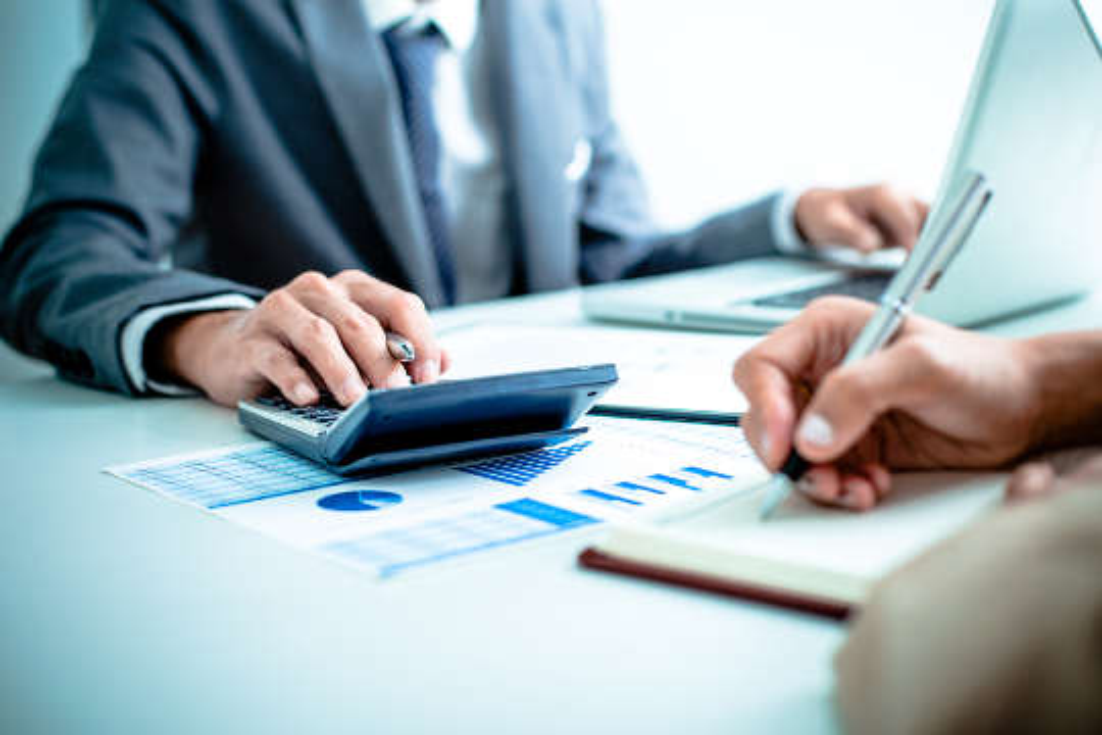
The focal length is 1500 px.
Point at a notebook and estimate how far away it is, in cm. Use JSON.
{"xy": [796, 544], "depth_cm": 45.9}
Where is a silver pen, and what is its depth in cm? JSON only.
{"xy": [894, 313], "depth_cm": 49.9}
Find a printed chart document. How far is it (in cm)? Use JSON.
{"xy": [462, 491], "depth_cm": 56.2}
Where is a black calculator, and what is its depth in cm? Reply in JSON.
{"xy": [435, 419], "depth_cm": 55.3}
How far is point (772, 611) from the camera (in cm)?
45.0
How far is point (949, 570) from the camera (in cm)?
37.7
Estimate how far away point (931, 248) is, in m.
0.50
